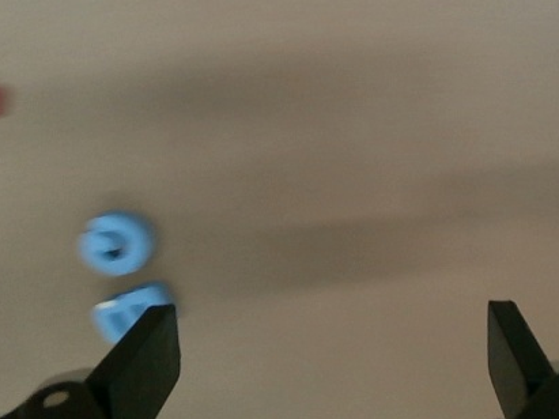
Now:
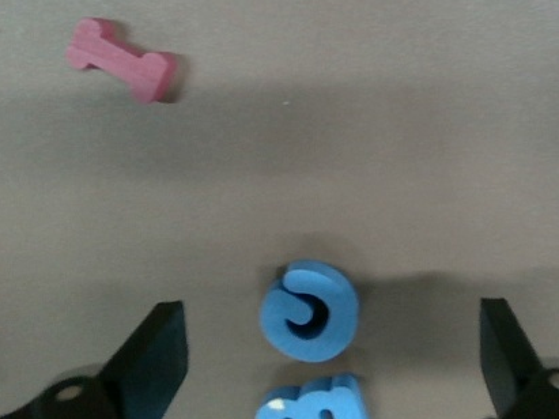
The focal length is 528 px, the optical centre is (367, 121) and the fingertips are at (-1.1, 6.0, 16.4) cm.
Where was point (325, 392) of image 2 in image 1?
[134, 292]
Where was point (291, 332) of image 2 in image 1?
[105, 257]
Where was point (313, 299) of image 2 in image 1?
[115, 234]
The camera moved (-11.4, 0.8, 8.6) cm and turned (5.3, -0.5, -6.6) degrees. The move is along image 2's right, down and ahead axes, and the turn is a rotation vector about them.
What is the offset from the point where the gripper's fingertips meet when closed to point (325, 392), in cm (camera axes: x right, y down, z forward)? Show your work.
Match in image 1: (134, 292)
Lens distortion: small
Corrected for the turn = (134, 292) rotated by (-5.3, 0.5, 6.6) degrees = (111, 318)
Disparity in x = 111 − 325 = -214 px
Pixels from centre = 111 − 367 = -256 px
Depth = (focal length × move right − pixels from centre × move ahead) ÷ disparity = (528 × (-11.4) − (-256) × 8.6) ÷ (-214) = (-6019.2 − (-2201.6)) ÷ (-214) = -3817.6 ÷ (-214) = 17.8 cm
Right of the camera = (x − centre x) × depth ÷ focal length = (325 − 367) × 17.8 ÷ 528 = -1.4 cm
Down from the camera = (y − centre y) × depth ÷ focal length = (392 − 121) × 17.8 ÷ 528 = 9.1 cm
From the fingertips = (right, down, depth) − fingertips = (-1.4, 9.1, 17.8) − (-1.1, 6.0, 16.4) = (-0.3, 3.1, 1.4) cm
If I closed now, would that point be between the fingertips? no
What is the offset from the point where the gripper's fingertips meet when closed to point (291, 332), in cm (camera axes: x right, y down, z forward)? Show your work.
Match in image 1: (105, 257)
Lens distortion: small
Corrected for the turn = (105, 257) rotated by (-5.3, 0.5, 6.6) degrees = (87, 278)
Disparity in x = 87 − 291 = -204 px
Pixels from centre = 87 − 367 = -280 px
Depth = (focal length × move right − pixels from centre × move ahead) ÷ disparity = (528 × (-11.4) − (-280) × 8.6) ÷ (-204) = (-6019.2 − (-2408)) ÷ (-204) = -3611.2 ÷ (-204) = 17.7 cm
Right of the camera = (x − centre x) × depth ÷ focal length = (291 − 367) × 17.7 ÷ 528 = -2.5 cm
Down from the camera = (y − centre y) × depth ÷ focal length = (332 − 121) × 17.7 ÷ 528 = 7.1 cm
From the fingertips = (right, down, depth) − fingertips = (-2.5, 7.1, 17.7) − (-1.1, 6.0, 16.4) = (-1.4, 1.1, 1.3) cm
If I closed now, would that point be between the fingertips? maybe
